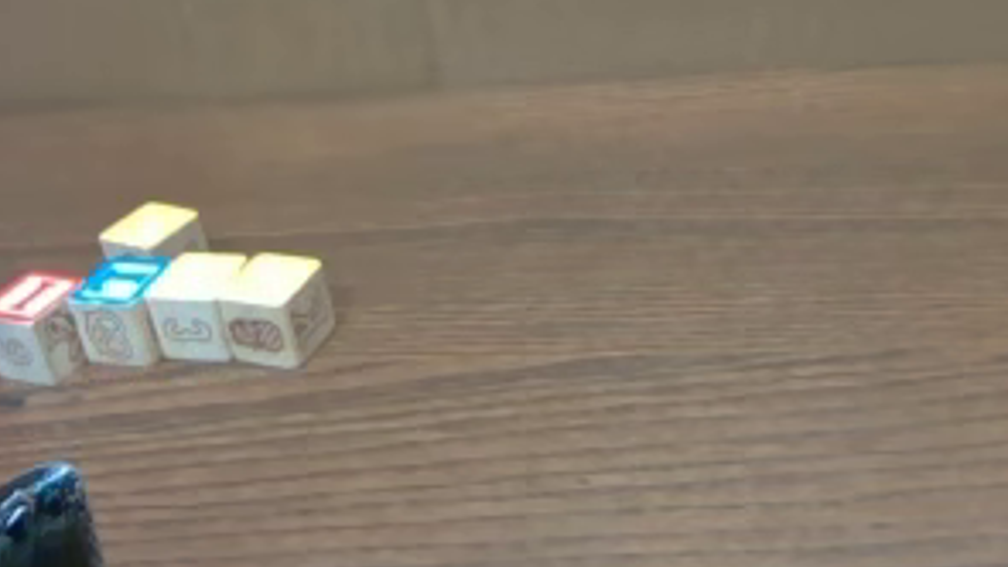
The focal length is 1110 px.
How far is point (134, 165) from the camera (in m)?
0.592
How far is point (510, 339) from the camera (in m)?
0.425
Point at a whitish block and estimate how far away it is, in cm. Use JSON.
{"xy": [25, 319], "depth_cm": 41.3}
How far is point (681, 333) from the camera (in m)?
0.418
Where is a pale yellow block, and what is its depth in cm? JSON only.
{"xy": [182, 295], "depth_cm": 41.9}
